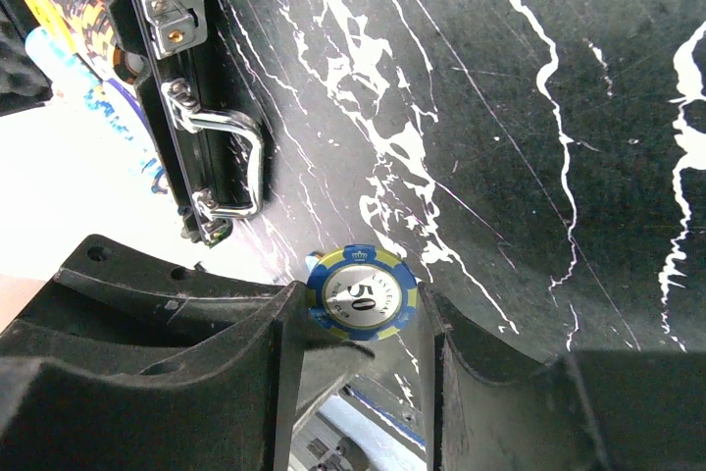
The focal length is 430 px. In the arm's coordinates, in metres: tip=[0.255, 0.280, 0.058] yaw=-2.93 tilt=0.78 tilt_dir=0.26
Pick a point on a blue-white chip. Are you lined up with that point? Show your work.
Blue-white chip: pixel (361, 284)
Going straight down, the gripper lands at: (361, 290)
Offset right in the picture ~ 0.000 m
Offset up in the picture ~ 0.004 m
Picture right, in the arm's axes = (cos(yaw), sin(yaw)) = (cos(-2.93), sin(-2.93)) = (-0.978, -0.210)
Picture up, in the arm's axes = (-sin(yaw), cos(yaw)) = (0.210, -0.978)
Move = offset right * picture right + offset up * picture up = 0.000 * (-0.978, -0.210) + 0.004 * (0.210, -0.978) = (0.001, -0.004) m
Target = tip + move = (0.255, 0.280) + (0.001, -0.004) = (0.256, 0.276) m
Length of the move = sqrt(0.001**2 + (-0.004)**2) = 0.004 m
Lined up (within 0.02 m)? 0.004 < 0.02, so yes
